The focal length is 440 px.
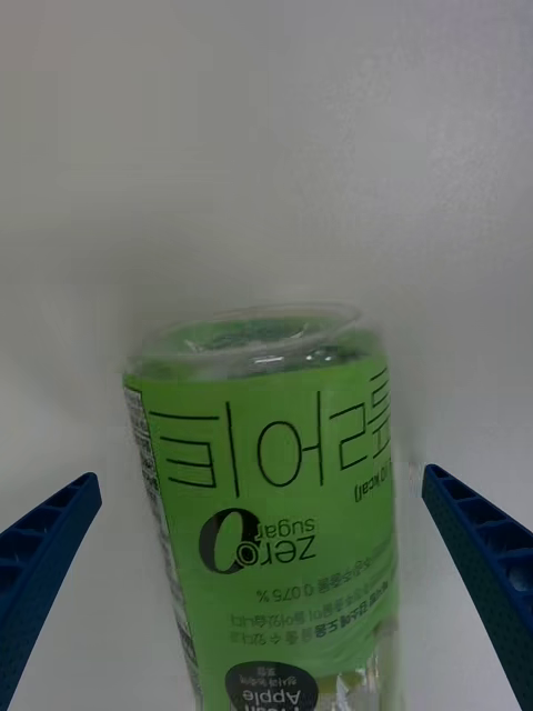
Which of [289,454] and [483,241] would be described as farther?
[483,241]

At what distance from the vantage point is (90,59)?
0.399ft

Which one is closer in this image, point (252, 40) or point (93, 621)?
point (252, 40)

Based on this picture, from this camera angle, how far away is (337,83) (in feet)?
0.378

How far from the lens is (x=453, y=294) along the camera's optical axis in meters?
0.126

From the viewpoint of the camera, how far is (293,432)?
0.265ft

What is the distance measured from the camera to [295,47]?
0.114 meters

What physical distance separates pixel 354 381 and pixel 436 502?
0.067 meters

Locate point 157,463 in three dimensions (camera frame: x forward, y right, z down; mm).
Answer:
(90, -22, 22)

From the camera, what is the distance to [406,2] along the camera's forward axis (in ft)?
0.353

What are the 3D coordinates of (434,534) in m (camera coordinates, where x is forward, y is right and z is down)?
(0.150, 0.059, 0.061)

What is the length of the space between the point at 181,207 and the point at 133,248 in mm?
20

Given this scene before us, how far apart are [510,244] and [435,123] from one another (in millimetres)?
38

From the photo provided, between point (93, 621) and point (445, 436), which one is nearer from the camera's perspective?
point (445, 436)

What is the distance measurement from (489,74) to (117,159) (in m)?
0.103

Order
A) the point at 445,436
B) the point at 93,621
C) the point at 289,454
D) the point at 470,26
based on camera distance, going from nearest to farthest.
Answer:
the point at 289,454
the point at 470,26
the point at 445,436
the point at 93,621

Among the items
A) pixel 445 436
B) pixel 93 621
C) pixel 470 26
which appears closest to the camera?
pixel 470 26

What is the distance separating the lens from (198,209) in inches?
5.13

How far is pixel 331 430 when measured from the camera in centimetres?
8.3

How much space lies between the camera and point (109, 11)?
117 mm

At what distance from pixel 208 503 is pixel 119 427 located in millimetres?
79

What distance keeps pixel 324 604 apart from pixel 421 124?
120 mm

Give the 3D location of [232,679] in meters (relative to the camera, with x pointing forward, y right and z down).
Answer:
(0.099, -0.007, 0.073)
